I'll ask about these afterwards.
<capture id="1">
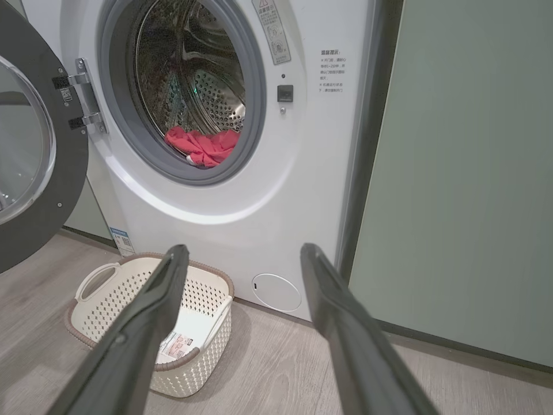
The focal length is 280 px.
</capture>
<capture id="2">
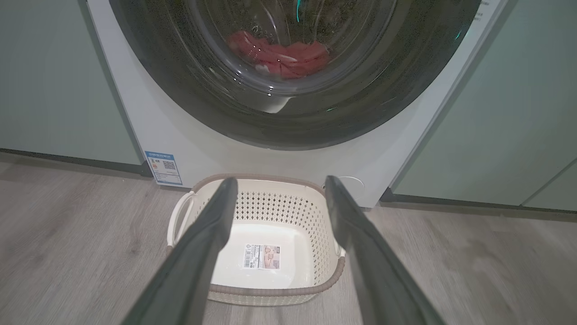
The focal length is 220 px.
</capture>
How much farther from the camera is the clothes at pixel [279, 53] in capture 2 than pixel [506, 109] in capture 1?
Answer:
9.4 centimeters
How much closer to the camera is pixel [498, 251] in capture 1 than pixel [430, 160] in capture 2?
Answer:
9.6 centimeters
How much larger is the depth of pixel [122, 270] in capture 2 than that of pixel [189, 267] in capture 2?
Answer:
41.7 centimeters
